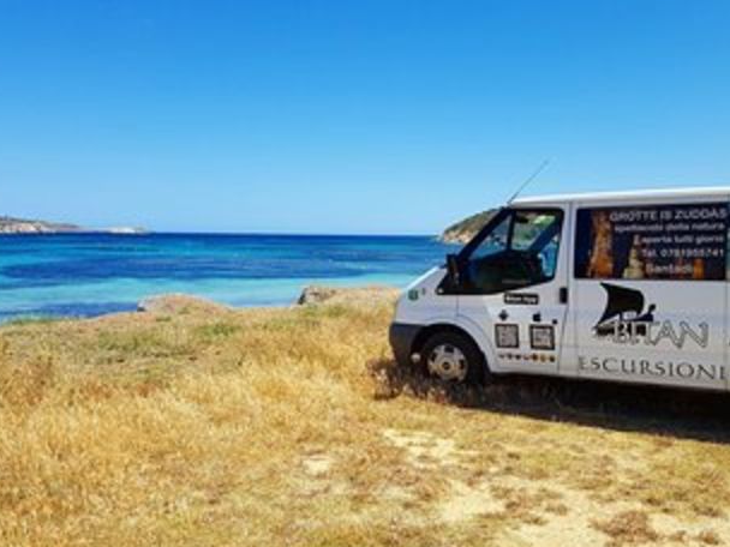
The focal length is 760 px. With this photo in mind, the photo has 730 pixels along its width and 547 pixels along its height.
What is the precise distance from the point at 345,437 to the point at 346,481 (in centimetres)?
110

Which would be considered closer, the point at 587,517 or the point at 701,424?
the point at 587,517

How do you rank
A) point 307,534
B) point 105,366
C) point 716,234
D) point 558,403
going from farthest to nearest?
point 105,366 > point 558,403 > point 716,234 > point 307,534

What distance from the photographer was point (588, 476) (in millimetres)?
5866

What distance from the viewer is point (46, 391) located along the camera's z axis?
297 inches

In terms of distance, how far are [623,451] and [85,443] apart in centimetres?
448

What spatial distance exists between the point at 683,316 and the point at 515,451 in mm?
2162

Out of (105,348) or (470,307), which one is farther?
(105,348)

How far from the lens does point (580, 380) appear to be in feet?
26.7

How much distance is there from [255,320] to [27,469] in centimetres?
1069

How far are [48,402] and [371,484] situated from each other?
137 inches

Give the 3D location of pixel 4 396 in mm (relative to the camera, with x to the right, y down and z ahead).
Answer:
(-3483, 1189, 7214)

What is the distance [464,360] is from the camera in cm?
872

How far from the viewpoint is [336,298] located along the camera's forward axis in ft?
80.3

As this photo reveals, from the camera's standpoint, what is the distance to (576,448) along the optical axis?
6.68 m

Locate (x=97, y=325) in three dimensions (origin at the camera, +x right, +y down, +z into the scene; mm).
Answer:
(-5711, 1118, 16036)

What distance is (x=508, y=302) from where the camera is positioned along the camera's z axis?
27.2 feet

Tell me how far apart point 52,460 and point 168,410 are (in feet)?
4.98

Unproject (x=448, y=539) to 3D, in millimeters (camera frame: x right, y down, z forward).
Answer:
(505, 1614, 4632)

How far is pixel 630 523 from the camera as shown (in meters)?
4.93

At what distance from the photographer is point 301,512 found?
5038 millimetres

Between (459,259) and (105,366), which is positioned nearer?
(459,259)

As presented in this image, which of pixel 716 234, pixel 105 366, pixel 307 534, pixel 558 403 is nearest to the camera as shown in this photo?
pixel 307 534
